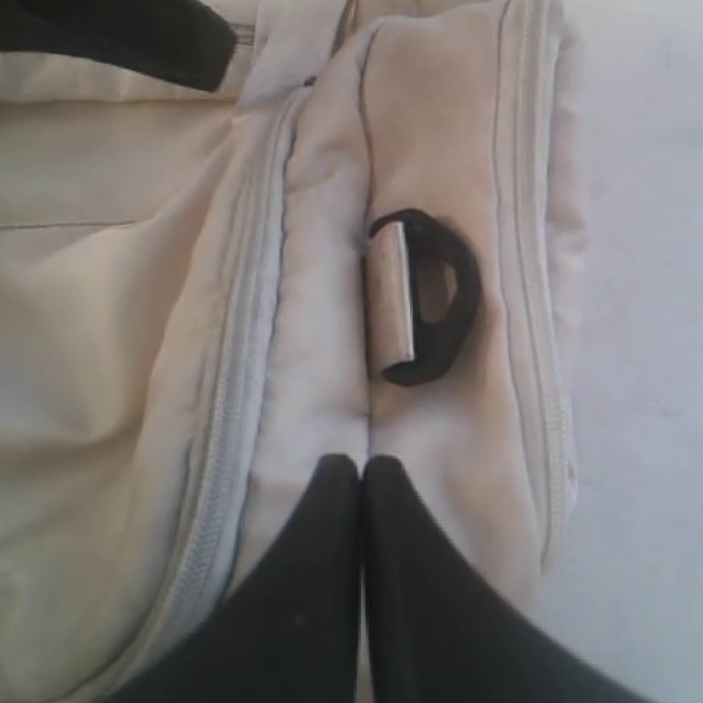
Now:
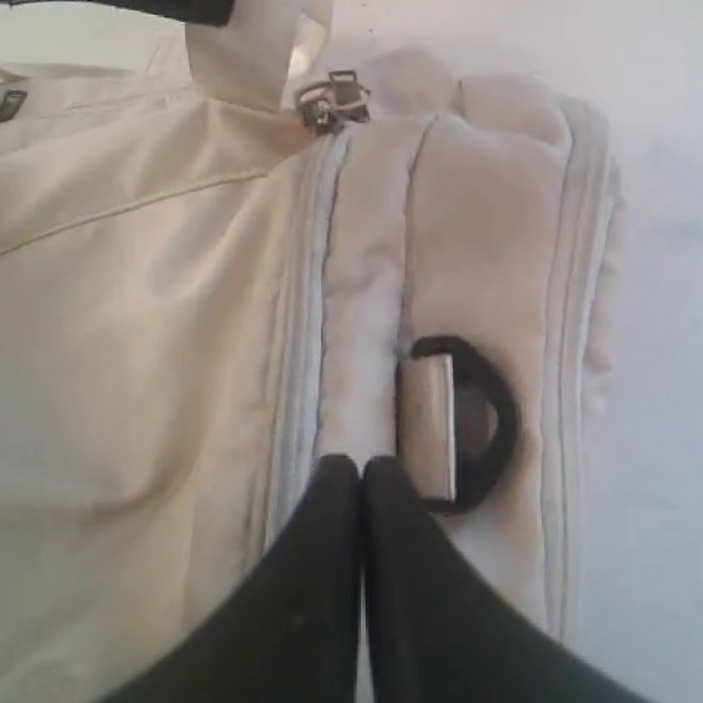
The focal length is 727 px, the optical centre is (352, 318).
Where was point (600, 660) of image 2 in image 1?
[605, 572]
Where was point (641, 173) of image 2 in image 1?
[648, 70]
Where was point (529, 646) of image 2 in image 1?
on the gripper
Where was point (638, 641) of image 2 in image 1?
[645, 552]
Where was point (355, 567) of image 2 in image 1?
on the gripper
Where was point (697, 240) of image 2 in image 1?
out of view
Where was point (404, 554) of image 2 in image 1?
on the gripper
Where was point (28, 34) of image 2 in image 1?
out of view
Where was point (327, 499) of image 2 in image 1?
on the gripper
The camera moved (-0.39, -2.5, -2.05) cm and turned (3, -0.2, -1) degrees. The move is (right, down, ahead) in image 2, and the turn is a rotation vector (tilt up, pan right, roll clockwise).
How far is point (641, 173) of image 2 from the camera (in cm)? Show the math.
In image 1: (648, 70)
Lens distortion: small
Without the rotation = (648, 70) rotated by (-3, 0.2, 1) degrees = (650, 117)
Parallax in y = 117 - 173 = -56 px
Pixels from centre = 117 - 318 = -201 px
Depth = (focal length × move down - pixels from centre × move ahead) / parallax = (727 × (-2.5) - (-201) × (-2.05)) / (-56) = (-1817.5 - 412.05) / (-56) = -2229.55 / (-56) = 39.8 cm
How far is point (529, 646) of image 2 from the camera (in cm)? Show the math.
In image 1: it moves with the camera, so can't triangulate
Depth by eye ≈ 6.8 cm
